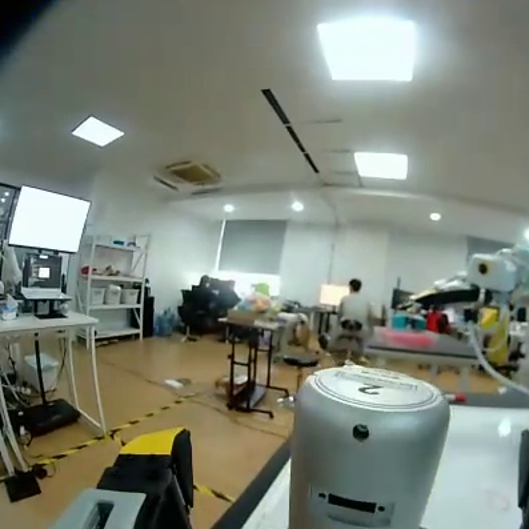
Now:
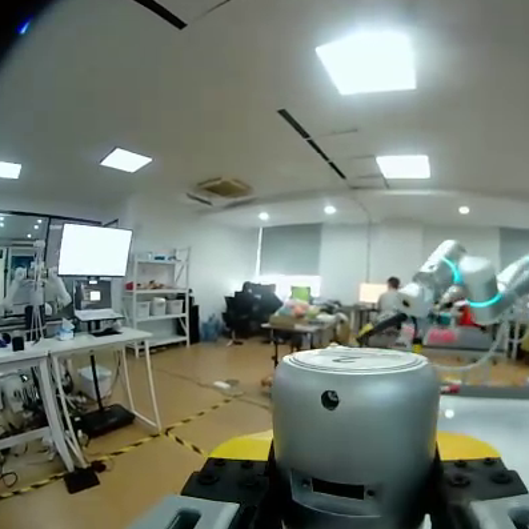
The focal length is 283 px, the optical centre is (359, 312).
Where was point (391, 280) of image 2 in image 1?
[352, 283]
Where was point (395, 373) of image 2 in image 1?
moved
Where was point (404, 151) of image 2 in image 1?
[385, 148]
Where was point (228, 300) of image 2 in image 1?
[185, 294]
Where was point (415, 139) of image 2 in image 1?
[398, 137]
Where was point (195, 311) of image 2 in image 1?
[150, 302]
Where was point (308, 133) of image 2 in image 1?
[288, 119]
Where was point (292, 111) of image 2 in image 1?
[277, 92]
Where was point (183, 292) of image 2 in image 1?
[139, 281]
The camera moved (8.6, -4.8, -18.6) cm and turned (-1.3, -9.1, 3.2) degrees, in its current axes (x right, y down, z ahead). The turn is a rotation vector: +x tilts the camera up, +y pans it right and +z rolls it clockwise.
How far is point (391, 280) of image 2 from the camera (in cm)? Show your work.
In image 1: (352, 283)
Lens distortion: small
Without the rotation = (352, 283) rotated by (1.3, 9.1, -3.2) degrees = (395, 275)
Shift in y = 275 - 280 = -5 px, too small to triangulate
Depth ~ 439.1 cm
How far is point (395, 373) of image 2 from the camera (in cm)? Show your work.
In image 1: it moved, so can't triangulate
Depth ~ 7.5 cm
